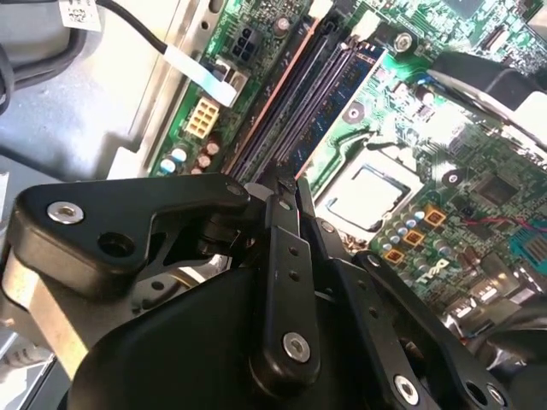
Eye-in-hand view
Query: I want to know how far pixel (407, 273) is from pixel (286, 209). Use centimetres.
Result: 15.8 centimetres
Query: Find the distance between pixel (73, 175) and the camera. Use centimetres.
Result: 21.7 centimetres
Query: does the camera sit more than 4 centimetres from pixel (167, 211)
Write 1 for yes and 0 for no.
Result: 1
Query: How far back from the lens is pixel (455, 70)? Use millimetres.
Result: 122 millimetres
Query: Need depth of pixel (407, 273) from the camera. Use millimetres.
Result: 242 millimetres
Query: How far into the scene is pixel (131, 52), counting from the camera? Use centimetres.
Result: 17.9 centimetres
